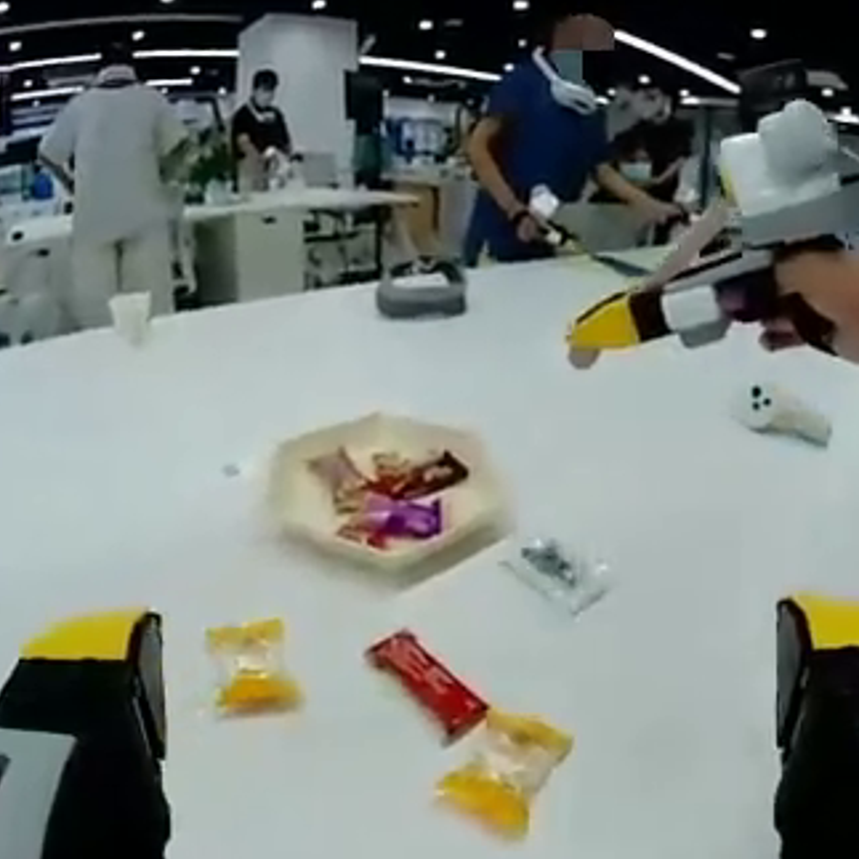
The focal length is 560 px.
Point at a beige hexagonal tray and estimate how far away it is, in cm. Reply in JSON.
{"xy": [299, 501], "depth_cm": 46.5}
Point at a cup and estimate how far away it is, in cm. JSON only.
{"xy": [128, 309], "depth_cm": 77.7}
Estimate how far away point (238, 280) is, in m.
2.725
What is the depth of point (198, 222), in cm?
283.1
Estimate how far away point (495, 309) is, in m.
1.071
